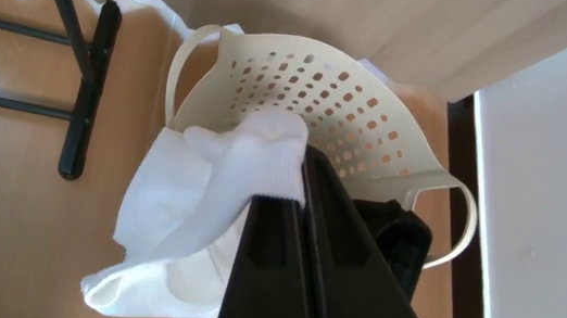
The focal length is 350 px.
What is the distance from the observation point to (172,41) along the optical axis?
0.853 metres

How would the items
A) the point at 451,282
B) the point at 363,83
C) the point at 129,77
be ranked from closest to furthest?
1. the point at 363,83
2. the point at 129,77
3. the point at 451,282

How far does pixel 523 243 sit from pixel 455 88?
1.443ft

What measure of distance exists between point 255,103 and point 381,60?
0.413 meters

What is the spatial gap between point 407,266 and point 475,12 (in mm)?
579

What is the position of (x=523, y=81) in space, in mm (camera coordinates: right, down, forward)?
(599, -193, 909)

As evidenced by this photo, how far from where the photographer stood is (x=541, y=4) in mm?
719

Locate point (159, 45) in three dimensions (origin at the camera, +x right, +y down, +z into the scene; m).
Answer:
(-0.298, -0.273, 0.838)

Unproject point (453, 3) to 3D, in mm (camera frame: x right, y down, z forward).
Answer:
(347, -318, 742)

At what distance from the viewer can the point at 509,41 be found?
821mm

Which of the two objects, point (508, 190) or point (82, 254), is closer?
point (82, 254)

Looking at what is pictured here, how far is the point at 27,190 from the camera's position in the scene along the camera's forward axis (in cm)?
66.3

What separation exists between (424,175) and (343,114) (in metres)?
0.198

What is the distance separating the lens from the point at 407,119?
630 mm

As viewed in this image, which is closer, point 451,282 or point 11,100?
point 11,100

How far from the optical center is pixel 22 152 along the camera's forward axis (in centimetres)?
67.5

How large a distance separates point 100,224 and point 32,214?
0.411 feet

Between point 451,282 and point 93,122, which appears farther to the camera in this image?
point 451,282

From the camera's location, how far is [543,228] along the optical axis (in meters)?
0.789

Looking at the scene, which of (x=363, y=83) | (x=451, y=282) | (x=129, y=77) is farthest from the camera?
(x=451, y=282)

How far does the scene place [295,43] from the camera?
23.12 inches

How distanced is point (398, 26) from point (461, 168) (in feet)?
1.496

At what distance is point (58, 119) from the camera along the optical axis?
2.344 feet
